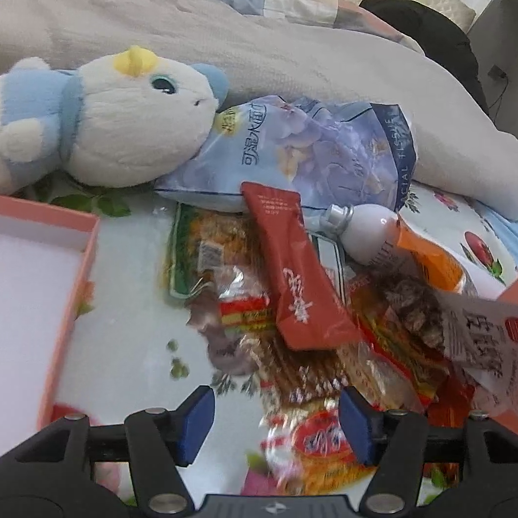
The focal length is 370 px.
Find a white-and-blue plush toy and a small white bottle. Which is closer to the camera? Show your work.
White-and-blue plush toy: at (121, 121), depth: about 20.6 cm
Small white bottle: at (366, 229), depth: about 31.4 cm
Compare the depths: 20.6 < 31.4
Closer to the camera: white-and-blue plush toy
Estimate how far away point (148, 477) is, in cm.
6.7
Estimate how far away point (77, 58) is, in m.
0.269
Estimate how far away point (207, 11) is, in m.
0.456
